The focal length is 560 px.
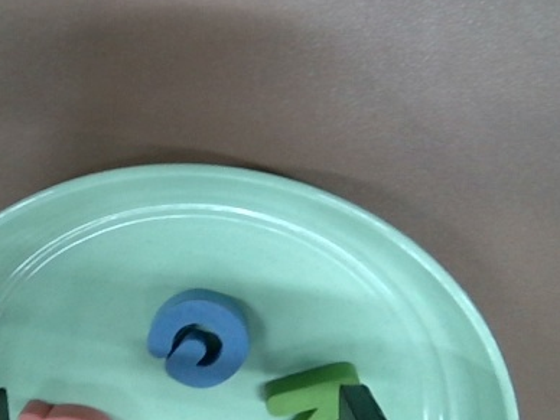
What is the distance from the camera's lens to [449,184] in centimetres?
17.6

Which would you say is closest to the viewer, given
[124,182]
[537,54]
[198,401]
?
[124,182]

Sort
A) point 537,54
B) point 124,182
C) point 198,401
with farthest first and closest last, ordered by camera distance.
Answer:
point 198,401
point 537,54
point 124,182

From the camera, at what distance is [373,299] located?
179 millimetres

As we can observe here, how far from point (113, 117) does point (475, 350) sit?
12.6 centimetres

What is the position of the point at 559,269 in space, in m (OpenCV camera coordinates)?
(0.086, 0.018, 0.186)

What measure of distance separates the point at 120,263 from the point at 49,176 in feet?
0.12

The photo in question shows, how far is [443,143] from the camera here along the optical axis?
17.2cm

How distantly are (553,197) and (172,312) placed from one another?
0.397ft

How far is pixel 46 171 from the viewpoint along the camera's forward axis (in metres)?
0.17

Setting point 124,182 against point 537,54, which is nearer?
point 124,182

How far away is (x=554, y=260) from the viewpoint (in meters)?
0.18

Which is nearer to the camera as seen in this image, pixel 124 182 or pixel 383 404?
pixel 124 182

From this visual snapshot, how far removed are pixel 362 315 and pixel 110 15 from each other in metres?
0.12

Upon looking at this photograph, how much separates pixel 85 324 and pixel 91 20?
0.318ft

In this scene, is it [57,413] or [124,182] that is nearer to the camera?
[124,182]

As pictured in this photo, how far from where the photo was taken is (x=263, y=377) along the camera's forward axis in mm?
189

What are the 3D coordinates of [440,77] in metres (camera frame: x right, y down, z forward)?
(0.046, -0.038, 0.166)

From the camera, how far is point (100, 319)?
0.18 m

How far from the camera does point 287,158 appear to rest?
0.17m

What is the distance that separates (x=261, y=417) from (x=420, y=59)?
127 millimetres

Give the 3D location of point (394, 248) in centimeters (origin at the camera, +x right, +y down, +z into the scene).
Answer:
(3.1, 1.0, 15.7)

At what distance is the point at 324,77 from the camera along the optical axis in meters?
0.16
